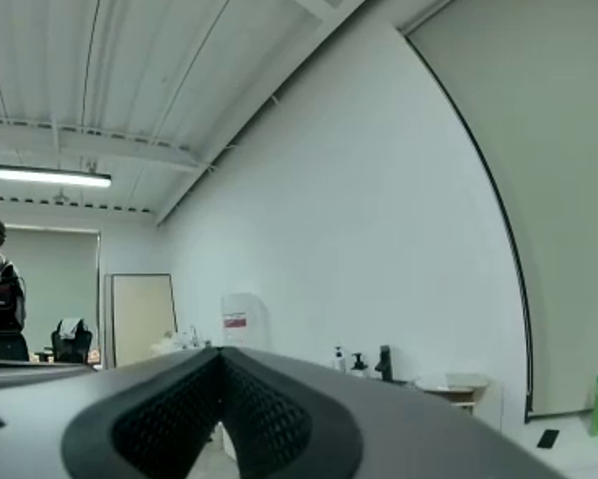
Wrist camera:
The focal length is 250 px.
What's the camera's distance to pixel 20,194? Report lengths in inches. Close to 79.2 in.
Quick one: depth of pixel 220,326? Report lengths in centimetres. Looks like 238.2 cm.
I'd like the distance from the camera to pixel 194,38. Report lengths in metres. About 1.259 m.
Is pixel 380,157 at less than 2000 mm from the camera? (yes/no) yes
